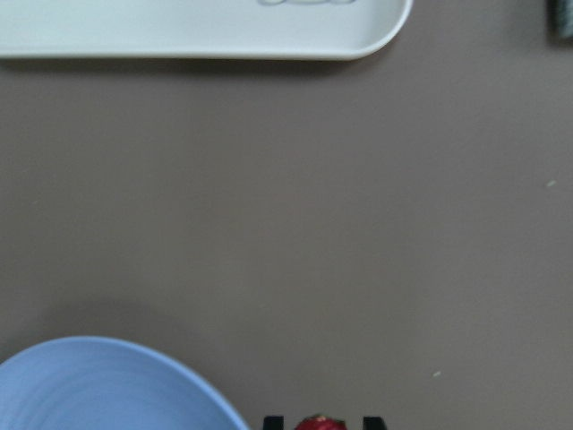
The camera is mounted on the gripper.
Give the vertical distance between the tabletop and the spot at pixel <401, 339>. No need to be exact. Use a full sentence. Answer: The spot at pixel <401, 339> is 0 inches above the tabletop.
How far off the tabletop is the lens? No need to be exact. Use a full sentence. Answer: The lens's height over the tabletop is 10 inches.
